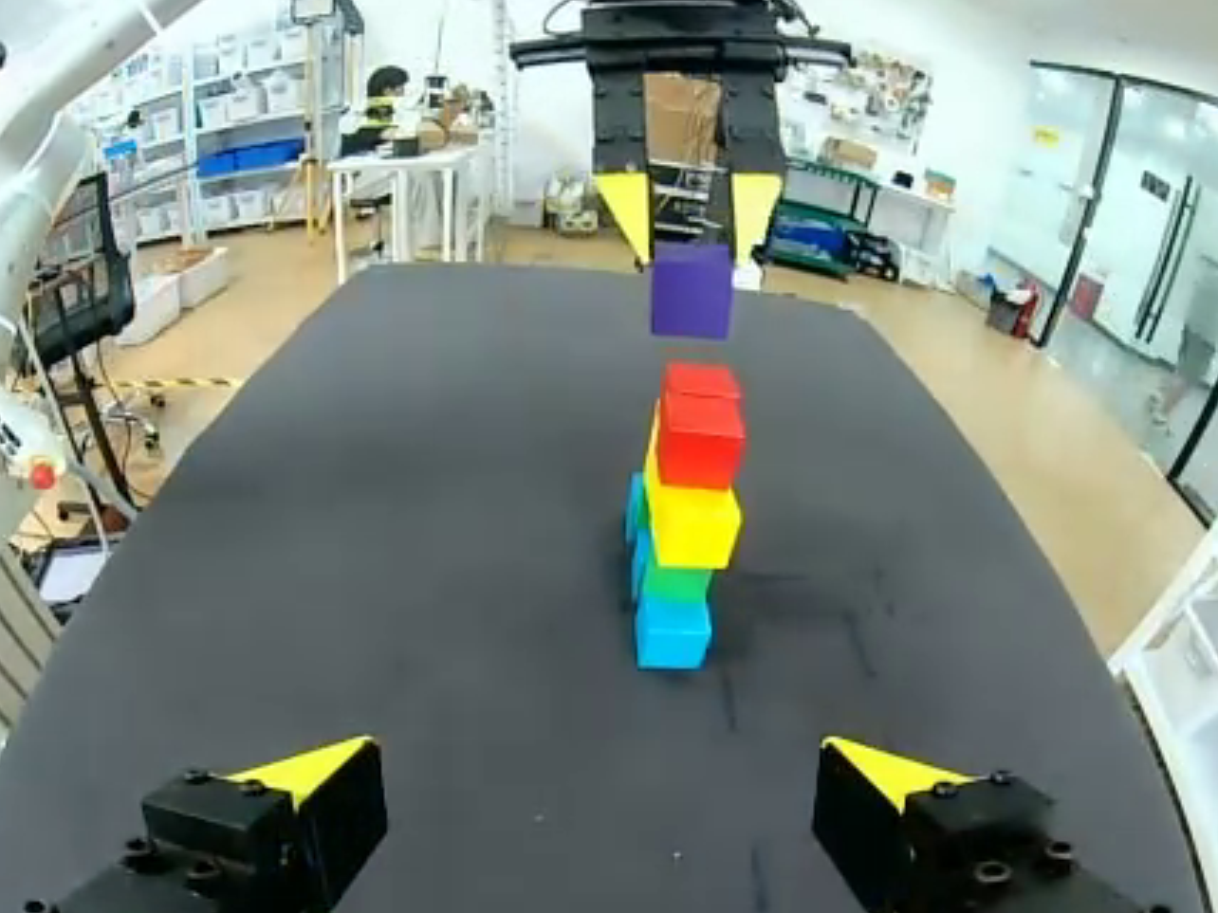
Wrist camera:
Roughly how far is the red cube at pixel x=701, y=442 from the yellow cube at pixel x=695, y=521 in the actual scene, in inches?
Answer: 1.3 inches
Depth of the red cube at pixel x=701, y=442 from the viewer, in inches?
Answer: 9.5 inches
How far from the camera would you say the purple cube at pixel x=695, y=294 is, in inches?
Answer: 8.2 inches
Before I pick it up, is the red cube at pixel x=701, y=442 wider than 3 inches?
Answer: no
